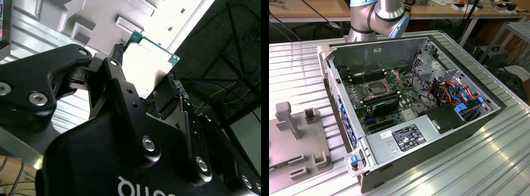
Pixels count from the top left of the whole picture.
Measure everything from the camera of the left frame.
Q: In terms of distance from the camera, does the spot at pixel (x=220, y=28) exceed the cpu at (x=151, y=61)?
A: yes
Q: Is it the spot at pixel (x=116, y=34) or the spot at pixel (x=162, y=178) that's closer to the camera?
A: the spot at pixel (x=162, y=178)
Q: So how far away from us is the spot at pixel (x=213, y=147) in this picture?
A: about 11 cm
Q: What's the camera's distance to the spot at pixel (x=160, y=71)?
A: about 15 cm
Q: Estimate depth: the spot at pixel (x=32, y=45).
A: about 37 cm
